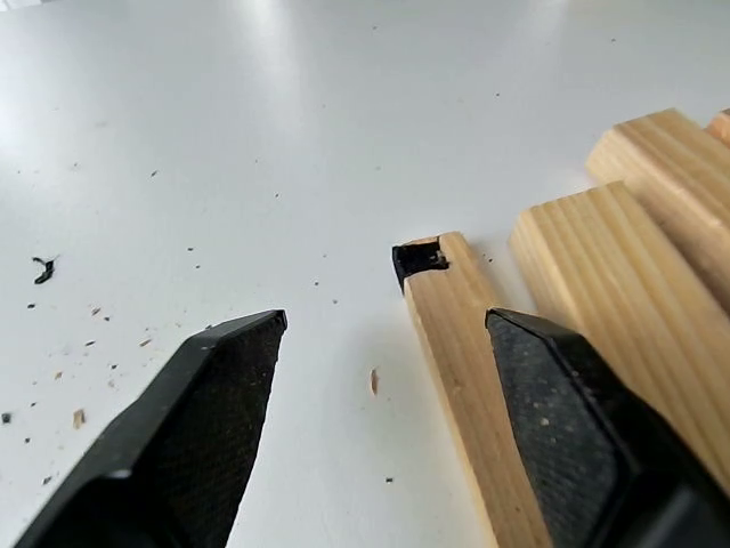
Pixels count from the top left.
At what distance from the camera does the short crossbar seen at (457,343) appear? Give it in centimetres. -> about 10.5 cm
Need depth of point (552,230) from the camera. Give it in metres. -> about 0.112 m
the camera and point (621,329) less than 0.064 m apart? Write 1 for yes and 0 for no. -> 0
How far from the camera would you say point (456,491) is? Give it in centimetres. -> about 8.6 cm
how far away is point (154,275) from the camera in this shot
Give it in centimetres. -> about 12.8 cm
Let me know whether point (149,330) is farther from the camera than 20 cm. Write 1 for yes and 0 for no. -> 0
